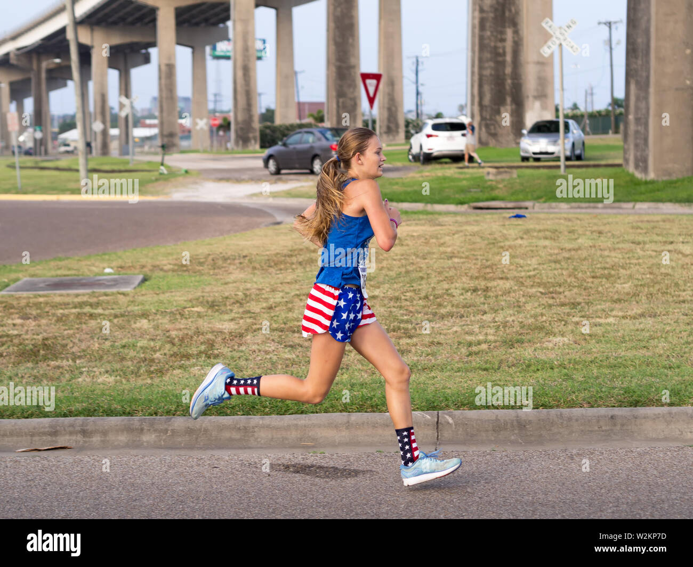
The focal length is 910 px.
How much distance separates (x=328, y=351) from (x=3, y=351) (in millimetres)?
4552

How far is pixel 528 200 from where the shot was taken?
72.1 ft

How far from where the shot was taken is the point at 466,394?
6395 millimetres

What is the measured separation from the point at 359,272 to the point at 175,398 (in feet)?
7.54

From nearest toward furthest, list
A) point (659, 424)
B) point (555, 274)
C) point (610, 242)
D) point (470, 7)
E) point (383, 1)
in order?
point (659, 424) < point (555, 274) < point (610, 242) < point (470, 7) < point (383, 1)

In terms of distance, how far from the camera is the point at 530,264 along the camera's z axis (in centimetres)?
1227

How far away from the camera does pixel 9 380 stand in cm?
718

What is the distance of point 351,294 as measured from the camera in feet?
15.5

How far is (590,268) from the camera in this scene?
38.9 feet

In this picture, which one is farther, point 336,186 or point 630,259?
point 630,259

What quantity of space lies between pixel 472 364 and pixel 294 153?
90.4ft

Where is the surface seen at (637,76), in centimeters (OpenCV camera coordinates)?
(715, -507, 2239)

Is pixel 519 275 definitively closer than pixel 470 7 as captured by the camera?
Yes

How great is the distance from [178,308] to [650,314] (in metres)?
5.01

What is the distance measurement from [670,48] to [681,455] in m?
17.6

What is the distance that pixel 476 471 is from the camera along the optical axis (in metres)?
5.28

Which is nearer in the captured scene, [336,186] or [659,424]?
[336,186]

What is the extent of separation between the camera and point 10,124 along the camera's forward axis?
3384 cm

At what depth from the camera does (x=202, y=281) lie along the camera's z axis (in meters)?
12.1

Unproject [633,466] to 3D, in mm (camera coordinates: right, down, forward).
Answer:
(1648, 1053, 5242)

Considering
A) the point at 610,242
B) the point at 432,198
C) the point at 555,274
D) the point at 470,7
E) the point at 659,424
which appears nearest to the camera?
the point at 659,424

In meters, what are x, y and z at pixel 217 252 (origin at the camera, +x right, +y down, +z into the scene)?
(-2.10, -0.51, 14.85)

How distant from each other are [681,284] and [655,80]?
39.7 feet
